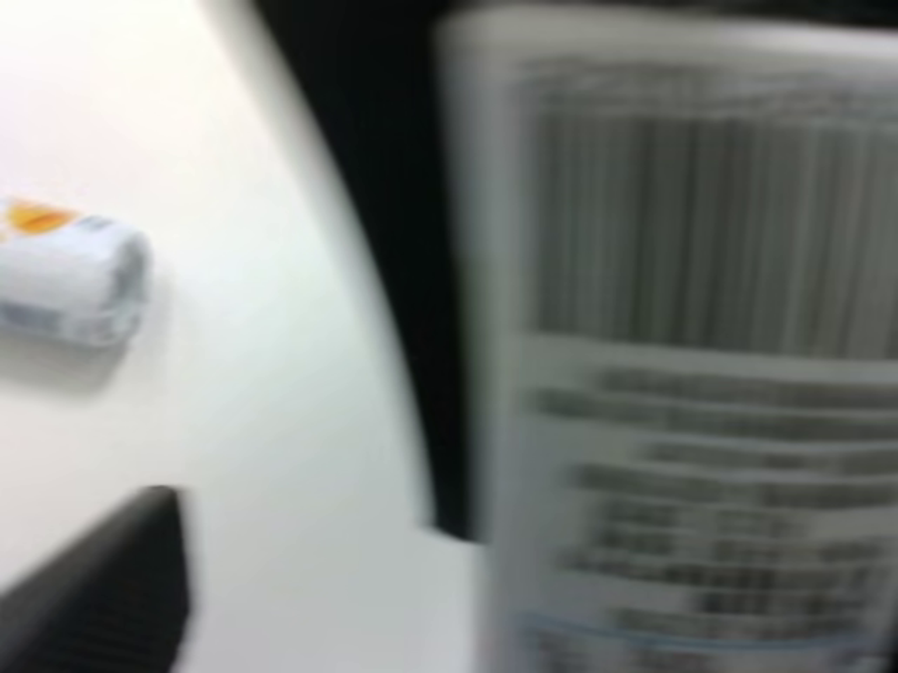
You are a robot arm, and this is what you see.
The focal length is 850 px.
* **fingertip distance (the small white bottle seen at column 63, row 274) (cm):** 23.1
